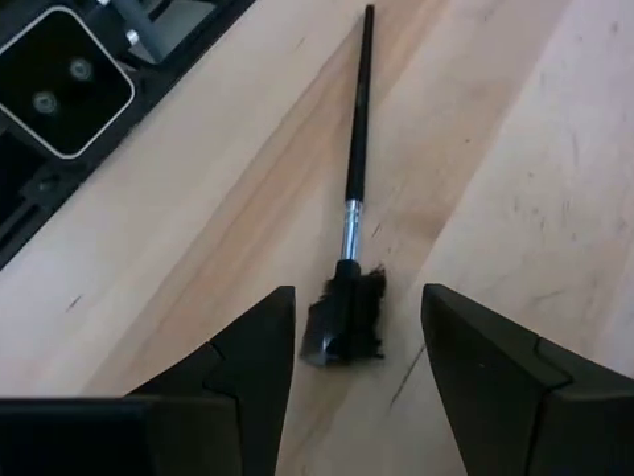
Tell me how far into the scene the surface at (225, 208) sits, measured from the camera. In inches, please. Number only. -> 6.0
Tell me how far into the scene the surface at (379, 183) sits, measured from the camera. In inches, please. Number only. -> 5.5
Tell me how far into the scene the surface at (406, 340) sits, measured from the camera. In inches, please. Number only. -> 4.5
